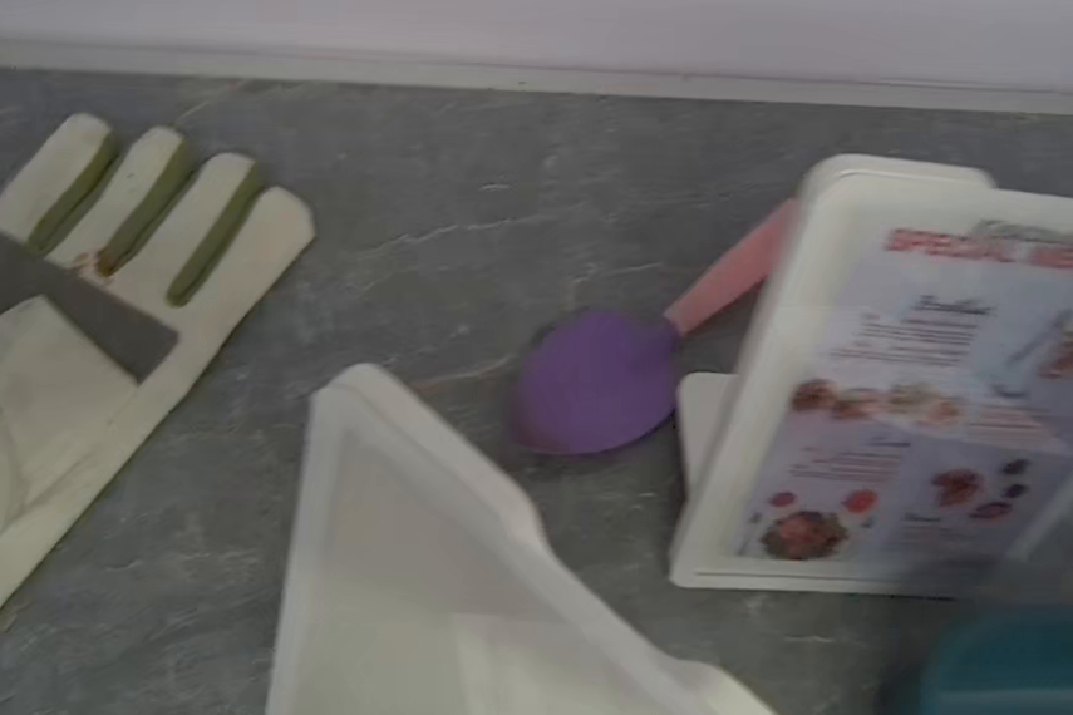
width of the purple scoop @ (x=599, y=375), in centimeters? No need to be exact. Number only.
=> 9
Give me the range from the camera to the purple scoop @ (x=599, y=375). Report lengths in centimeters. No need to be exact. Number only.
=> 44
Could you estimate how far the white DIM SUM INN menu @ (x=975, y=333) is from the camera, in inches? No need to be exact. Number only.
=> 12
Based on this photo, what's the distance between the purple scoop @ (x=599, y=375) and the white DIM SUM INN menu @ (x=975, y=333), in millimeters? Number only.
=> 195
